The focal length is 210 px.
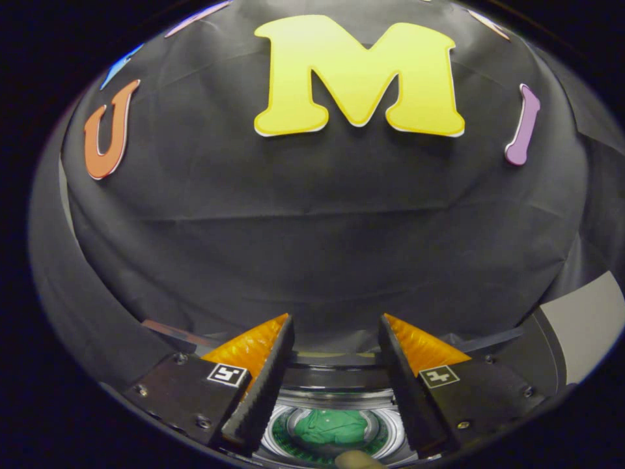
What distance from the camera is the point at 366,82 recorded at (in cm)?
23.9

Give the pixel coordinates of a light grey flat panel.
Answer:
[583, 326]

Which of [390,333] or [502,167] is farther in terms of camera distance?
[502,167]

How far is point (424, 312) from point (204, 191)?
0.731 metres

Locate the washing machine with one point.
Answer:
(335,398)

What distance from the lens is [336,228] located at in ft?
1.362

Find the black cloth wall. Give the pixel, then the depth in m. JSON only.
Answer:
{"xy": [322, 247], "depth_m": 0.444}

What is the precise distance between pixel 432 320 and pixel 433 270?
0.946 ft

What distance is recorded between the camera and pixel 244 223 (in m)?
0.416

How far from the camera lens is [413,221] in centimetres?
39.6

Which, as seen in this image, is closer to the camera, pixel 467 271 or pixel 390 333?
pixel 390 333

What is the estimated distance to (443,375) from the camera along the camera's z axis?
54 mm

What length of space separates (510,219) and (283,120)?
0.604 metres

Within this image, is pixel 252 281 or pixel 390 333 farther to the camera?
pixel 252 281

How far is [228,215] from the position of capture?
40.7 centimetres

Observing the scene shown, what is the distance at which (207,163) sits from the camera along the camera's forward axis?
0.342m

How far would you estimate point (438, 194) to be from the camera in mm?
356

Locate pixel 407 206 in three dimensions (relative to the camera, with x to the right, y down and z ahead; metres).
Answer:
(0.184, -0.065, 0.376)

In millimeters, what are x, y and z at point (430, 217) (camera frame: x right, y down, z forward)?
(244, -41, 389)

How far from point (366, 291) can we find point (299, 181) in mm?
362
